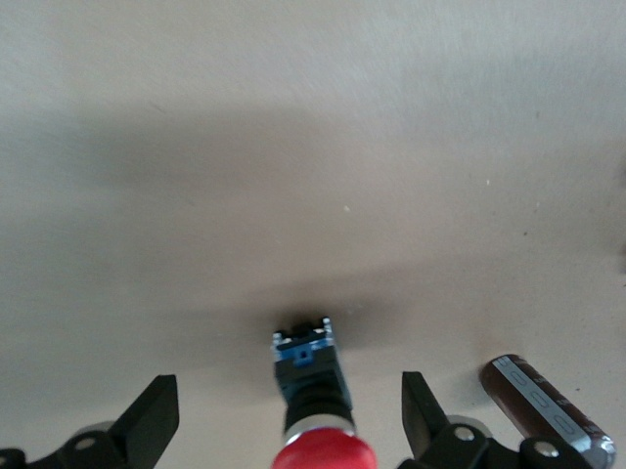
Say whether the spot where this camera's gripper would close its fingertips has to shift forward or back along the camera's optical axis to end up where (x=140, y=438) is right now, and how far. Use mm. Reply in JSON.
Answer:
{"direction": "back", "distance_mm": 47}

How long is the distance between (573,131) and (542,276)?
7.3 centimetres

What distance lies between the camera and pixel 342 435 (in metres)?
0.133

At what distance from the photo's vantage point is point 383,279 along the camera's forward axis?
0.623 feet

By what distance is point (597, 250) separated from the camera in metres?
0.195

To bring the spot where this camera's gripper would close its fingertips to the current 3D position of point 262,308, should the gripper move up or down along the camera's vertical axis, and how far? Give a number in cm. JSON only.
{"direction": "up", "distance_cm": 2.7}

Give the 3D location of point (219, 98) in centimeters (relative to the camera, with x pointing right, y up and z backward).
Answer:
(-3.9, 5.7, -15.3)

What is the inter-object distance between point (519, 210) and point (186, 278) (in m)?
0.164

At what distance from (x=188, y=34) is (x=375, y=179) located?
0.095 metres

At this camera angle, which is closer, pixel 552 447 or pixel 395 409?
pixel 552 447

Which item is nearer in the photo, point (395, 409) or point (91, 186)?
point (91, 186)

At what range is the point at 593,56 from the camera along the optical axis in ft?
0.522

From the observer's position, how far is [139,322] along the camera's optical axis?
7.36 inches

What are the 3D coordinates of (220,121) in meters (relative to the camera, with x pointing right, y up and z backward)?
(-0.039, 0.048, -0.156)

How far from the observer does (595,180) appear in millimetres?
180

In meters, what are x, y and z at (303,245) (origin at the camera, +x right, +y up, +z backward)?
(-0.006, -0.003, -0.180)

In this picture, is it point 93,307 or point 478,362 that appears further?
point 478,362

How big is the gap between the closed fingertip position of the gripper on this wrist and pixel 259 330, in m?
0.039

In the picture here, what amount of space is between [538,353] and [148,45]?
24.8cm

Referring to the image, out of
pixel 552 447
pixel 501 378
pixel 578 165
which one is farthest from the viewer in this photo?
pixel 501 378

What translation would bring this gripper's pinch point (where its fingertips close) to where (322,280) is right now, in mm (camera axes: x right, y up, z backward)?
(13, 41, -23)

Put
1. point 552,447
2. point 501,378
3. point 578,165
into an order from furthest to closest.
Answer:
point 501,378
point 578,165
point 552,447

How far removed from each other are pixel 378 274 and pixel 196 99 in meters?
0.114

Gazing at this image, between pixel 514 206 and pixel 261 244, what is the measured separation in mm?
123

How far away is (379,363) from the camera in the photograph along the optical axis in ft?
0.685

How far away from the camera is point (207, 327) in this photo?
191 mm

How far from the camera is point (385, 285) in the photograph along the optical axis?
0.627 feet
